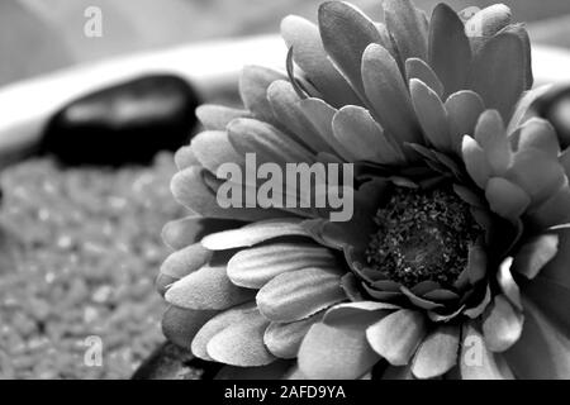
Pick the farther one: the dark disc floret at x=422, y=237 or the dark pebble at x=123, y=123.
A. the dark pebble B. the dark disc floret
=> A.
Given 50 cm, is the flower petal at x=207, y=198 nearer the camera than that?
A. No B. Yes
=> B.
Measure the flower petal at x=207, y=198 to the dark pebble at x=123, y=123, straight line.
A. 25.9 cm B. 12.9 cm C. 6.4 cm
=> B.
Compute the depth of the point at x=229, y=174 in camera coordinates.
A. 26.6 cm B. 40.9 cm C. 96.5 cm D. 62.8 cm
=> A.
